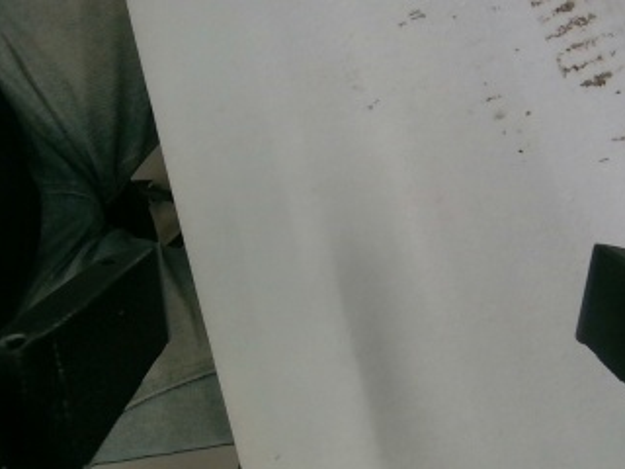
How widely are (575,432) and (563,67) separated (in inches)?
7.30

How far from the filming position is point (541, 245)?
209 mm

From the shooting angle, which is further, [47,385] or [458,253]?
[458,253]

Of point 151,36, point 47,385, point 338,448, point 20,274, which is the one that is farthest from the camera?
point 20,274

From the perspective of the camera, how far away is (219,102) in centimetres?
24.7

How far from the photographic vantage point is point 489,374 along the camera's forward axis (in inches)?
8.02

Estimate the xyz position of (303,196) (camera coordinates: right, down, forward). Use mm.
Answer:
(-4, -21, 231)

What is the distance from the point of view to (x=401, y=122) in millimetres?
229

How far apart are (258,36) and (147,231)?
1.010ft

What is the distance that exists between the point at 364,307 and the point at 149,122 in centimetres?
34.5

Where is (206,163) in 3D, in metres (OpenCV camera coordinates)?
(-0.060, -0.040, 0.242)

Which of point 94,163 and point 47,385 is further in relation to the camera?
point 94,163

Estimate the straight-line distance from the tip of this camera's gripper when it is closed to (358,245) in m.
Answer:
0.111

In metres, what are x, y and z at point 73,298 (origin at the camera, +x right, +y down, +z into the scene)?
(-0.040, 0.011, 0.073)

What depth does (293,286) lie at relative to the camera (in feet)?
0.737

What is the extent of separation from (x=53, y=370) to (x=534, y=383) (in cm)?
20.6

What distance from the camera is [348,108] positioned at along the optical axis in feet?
0.769

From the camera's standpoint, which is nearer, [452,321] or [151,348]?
[151,348]

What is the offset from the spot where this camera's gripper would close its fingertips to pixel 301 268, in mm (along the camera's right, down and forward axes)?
(-19, 12, 113)

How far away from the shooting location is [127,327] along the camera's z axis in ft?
0.268

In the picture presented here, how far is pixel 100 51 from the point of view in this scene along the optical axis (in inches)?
15.75

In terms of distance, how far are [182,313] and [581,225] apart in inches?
11.10

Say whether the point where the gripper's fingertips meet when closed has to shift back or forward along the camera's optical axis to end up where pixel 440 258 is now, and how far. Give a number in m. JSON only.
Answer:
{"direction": "forward", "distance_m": 0.103}

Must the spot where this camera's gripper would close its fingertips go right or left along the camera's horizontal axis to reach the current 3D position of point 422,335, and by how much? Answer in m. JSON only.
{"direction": "right", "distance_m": 0.042}

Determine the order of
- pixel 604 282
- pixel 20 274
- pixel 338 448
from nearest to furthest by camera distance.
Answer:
pixel 604 282 < pixel 338 448 < pixel 20 274

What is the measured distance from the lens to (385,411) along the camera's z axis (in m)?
0.208

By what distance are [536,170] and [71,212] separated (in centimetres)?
38.0
